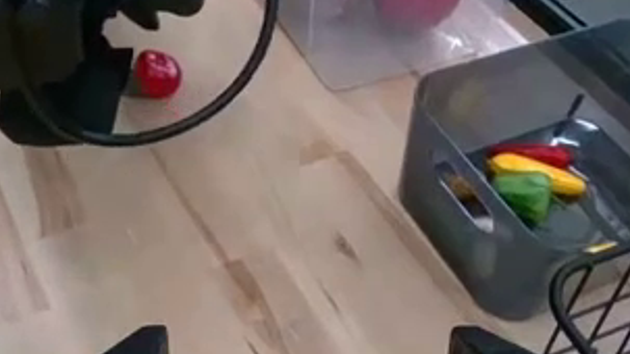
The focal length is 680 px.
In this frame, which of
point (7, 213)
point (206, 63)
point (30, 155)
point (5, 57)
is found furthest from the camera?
point (206, 63)

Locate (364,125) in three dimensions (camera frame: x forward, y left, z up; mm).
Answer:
(492, -34, 35)

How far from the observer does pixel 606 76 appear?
0.496 meters

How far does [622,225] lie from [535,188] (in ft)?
0.249

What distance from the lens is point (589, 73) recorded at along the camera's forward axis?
0.493m

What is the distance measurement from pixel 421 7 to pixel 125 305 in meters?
0.279

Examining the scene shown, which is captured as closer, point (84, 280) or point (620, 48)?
point (84, 280)

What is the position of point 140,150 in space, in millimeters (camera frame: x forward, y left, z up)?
(448, 117, 17)

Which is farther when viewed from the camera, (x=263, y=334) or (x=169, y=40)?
(x=169, y=40)

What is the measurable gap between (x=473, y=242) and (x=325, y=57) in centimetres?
18.2

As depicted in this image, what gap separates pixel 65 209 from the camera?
1.334ft

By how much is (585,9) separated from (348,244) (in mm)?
2080

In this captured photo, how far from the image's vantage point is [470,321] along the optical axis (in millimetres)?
395

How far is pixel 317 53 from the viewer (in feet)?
1.662

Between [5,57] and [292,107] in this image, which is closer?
[5,57]

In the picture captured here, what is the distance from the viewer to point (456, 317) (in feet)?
1.297

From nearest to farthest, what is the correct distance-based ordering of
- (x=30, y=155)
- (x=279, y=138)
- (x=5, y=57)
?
(x=5, y=57) < (x=30, y=155) < (x=279, y=138)

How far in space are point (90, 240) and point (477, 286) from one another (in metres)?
0.230

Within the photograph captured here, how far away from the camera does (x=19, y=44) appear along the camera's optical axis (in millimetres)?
260

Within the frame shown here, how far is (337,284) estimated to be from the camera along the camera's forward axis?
399mm

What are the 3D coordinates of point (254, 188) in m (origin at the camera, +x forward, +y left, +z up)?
(0.439, 0.040, -0.008)

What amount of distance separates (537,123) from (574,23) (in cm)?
12.0

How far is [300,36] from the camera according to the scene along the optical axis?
1.727ft
